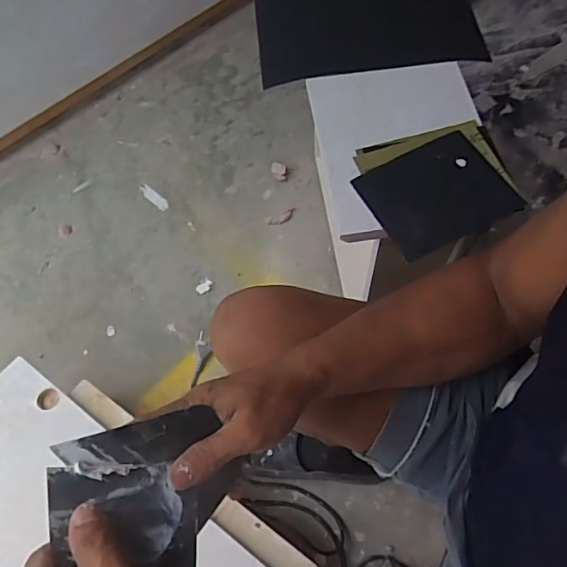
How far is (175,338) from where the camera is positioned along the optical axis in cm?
97.0

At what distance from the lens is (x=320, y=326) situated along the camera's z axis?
470 millimetres

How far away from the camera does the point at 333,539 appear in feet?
2.632

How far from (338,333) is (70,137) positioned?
41.68 inches

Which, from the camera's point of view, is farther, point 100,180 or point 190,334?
point 100,180

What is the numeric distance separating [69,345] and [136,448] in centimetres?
71.1

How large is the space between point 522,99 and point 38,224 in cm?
114.1

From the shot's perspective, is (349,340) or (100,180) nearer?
(349,340)

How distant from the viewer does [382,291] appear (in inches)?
25.06

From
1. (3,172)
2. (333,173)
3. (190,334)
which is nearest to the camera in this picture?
(333,173)

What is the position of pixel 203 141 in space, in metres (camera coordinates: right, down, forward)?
(-0.190, -0.337, 1.185)

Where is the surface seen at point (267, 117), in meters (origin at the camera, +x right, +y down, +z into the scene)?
(-0.038, -0.402, 1.210)

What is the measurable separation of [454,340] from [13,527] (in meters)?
0.674

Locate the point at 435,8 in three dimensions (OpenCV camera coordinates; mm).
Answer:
(388, -704, 1279)

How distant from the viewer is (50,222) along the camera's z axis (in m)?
1.127

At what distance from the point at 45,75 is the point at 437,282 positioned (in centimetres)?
123.7

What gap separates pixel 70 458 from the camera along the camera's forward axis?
33.2 cm

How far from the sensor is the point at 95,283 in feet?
3.389

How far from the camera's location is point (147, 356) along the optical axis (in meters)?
0.970

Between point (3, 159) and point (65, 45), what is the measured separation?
32.5 centimetres

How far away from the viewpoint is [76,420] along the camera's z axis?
30.79 inches

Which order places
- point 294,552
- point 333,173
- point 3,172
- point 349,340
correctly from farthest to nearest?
point 3,172, point 294,552, point 333,173, point 349,340
